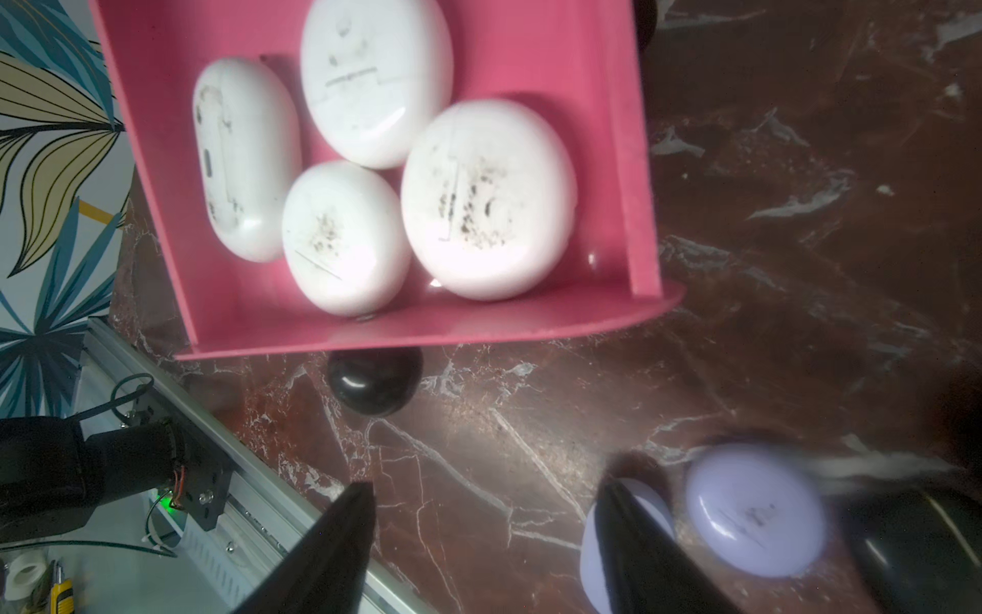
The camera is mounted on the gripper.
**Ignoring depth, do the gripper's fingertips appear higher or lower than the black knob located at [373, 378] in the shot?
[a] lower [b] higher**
a

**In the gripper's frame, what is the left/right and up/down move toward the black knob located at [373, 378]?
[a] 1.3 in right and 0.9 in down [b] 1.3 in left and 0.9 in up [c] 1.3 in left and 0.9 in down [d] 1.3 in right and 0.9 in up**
b

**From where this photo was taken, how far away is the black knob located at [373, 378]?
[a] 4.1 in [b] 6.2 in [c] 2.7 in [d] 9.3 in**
a

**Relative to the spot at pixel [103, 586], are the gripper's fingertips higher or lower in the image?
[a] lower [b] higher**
b

